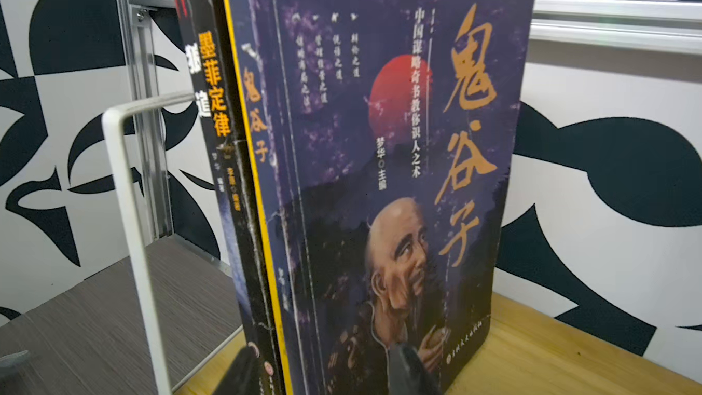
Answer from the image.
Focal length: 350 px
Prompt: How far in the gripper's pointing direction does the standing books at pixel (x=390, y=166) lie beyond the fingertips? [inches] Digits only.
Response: 2.8

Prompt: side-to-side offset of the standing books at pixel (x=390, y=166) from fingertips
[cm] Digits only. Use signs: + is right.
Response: +2.9

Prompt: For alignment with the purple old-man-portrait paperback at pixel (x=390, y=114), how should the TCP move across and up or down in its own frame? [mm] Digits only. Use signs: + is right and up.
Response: [+28, +38]

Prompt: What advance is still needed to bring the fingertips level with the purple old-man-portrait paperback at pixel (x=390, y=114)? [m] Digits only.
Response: 0.074

